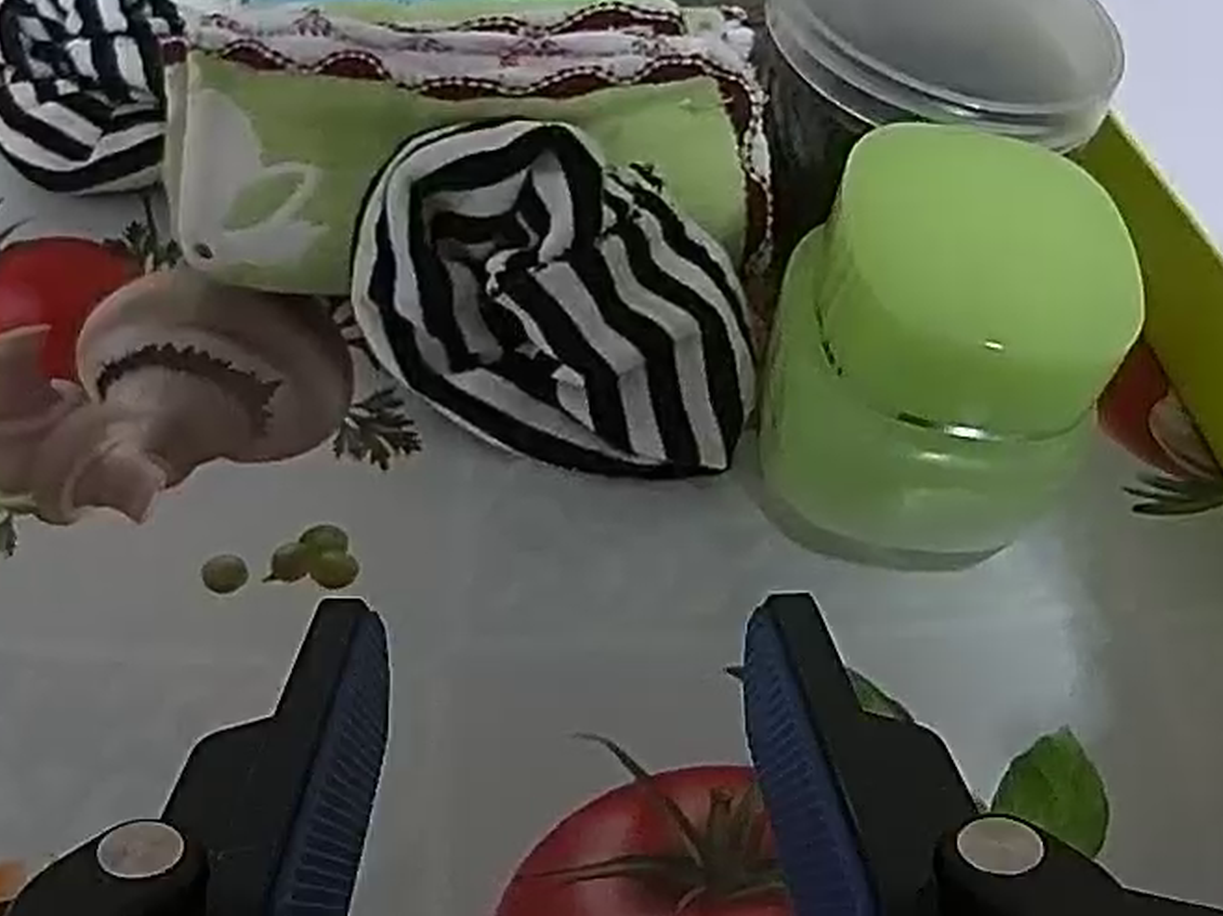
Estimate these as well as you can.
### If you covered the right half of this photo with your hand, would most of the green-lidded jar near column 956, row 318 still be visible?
no

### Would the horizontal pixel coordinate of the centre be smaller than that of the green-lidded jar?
yes

